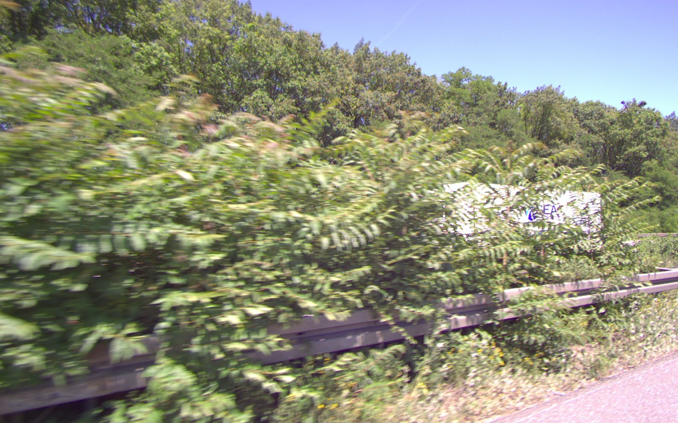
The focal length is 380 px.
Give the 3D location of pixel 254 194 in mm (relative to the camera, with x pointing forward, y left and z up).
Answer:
(2600, 575, 113)

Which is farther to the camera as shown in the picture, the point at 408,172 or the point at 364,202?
the point at 364,202

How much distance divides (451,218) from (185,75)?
2.21m

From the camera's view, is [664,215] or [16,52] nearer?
[16,52]

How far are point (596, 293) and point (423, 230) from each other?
2.79m

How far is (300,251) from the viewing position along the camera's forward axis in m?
2.56

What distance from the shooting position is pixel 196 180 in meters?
2.48

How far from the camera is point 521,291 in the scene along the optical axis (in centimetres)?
355

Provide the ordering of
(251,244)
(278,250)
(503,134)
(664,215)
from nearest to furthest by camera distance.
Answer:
(251,244) < (278,250) < (503,134) < (664,215)

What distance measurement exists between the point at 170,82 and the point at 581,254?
525cm

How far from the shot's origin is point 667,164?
56.4 metres

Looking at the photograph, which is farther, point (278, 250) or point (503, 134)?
point (503, 134)

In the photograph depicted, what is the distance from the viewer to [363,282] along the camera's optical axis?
2956 millimetres

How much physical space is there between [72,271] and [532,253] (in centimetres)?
475

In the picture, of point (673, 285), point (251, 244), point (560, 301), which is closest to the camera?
point (251, 244)

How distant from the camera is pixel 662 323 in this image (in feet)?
13.8

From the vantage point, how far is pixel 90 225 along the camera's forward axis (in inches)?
79.1

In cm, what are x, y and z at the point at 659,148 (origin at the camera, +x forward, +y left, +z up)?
(5719, -5030, 954)

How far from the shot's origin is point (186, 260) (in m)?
2.27

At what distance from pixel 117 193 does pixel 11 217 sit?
1.68ft

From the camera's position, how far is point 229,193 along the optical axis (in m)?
2.67

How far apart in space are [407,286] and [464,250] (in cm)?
85

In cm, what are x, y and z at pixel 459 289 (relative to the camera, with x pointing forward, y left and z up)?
(351, -114, -71)
